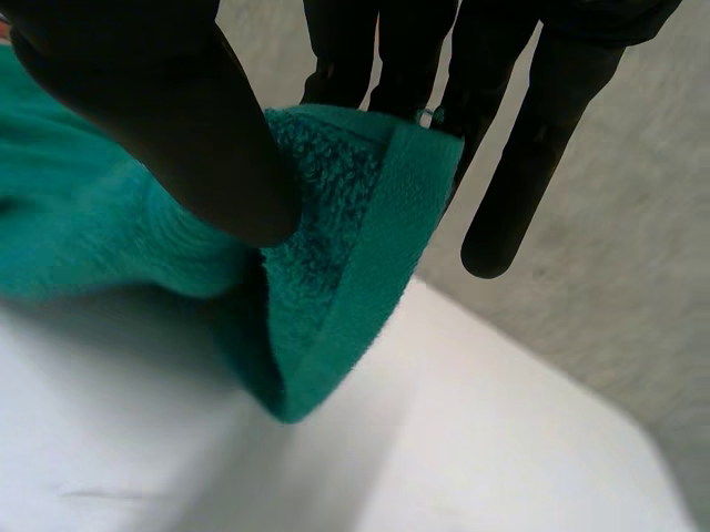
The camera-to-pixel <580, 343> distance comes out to 60.0 centimeters.
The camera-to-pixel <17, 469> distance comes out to 18.9 centimeters.
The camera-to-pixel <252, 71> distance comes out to 67.9 centimeters.
